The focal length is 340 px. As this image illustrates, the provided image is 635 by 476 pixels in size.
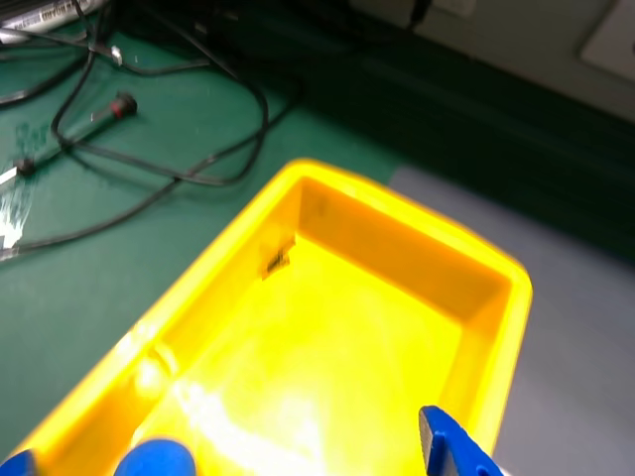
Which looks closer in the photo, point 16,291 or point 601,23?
point 16,291

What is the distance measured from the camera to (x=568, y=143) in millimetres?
256

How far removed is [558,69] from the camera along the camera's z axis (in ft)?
0.901

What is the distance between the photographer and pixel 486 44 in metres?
0.291

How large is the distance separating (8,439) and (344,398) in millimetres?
126

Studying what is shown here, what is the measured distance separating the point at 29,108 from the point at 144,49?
0.098 metres

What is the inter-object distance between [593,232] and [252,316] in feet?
0.675

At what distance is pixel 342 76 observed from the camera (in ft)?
0.908

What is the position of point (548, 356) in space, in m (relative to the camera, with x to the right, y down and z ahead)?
(0.108, 0.053, 0.160)

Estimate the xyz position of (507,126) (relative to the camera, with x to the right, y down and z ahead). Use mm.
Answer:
(144, -87, 260)

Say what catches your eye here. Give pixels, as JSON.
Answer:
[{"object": "bin", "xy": [328, 198]}]

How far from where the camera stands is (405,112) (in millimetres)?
257

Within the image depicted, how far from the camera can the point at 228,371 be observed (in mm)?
143

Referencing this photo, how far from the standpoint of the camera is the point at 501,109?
273 millimetres

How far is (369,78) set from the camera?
27.9 cm

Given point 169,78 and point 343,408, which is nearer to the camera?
point 343,408

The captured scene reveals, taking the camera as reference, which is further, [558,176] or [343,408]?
[558,176]

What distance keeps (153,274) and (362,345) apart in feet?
0.339
